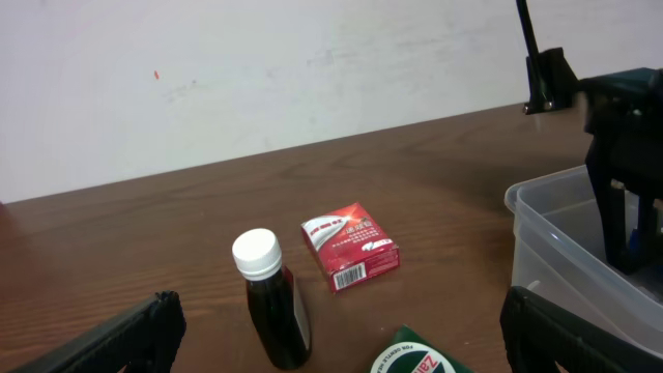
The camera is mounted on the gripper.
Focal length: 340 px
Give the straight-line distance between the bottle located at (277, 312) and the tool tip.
5.9 in
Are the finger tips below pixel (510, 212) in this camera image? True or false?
true
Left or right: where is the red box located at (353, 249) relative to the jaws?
right
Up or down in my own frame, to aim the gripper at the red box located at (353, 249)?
down
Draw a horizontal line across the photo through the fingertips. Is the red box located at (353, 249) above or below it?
above
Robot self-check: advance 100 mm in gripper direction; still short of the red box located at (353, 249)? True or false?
true
